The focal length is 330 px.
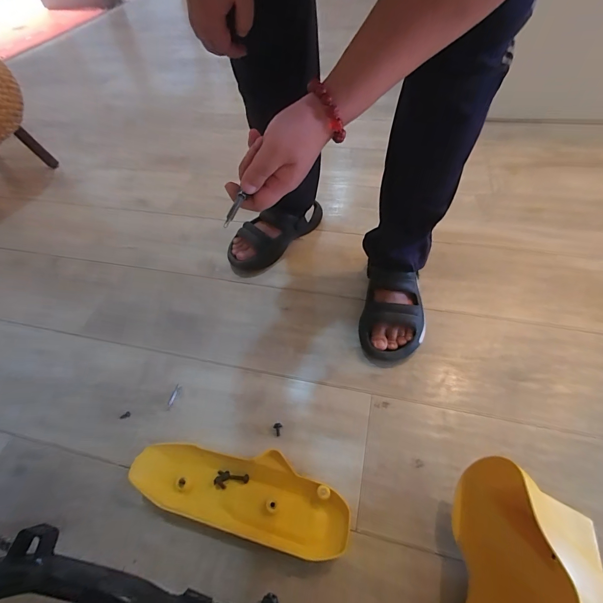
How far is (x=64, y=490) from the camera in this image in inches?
19.48

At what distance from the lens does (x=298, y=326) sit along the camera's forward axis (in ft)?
2.125

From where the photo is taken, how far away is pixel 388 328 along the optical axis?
592mm

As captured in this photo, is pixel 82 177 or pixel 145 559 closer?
pixel 145 559

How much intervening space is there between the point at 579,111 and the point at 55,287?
5.280ft

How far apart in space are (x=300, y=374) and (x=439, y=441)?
0.243 meters

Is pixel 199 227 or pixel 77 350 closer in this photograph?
pixel 77 350

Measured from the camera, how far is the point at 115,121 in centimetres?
131.7

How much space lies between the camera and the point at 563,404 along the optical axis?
520 millimetres

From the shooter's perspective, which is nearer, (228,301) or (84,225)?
(228,301)

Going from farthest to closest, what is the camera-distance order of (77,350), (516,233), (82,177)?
(82,177)
(516,233)
(77,350)

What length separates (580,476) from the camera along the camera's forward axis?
0.467 m

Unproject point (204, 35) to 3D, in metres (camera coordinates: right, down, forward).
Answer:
(-0.121, -0.333, 0.413)

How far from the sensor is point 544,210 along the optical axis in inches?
31.02

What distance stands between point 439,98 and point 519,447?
1.709ft

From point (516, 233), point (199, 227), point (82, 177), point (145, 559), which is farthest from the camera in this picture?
point (82, 177)

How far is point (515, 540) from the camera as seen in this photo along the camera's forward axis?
0.390m

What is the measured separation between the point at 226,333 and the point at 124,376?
20.1cm

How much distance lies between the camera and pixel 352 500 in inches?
18.42

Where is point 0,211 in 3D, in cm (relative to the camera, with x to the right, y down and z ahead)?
(-89.6, -26.9, 98.0)

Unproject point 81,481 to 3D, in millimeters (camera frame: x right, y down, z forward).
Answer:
(-337, 275, 503)

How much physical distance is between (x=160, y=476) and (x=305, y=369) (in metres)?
0.272

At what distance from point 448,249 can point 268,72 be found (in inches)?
19.16
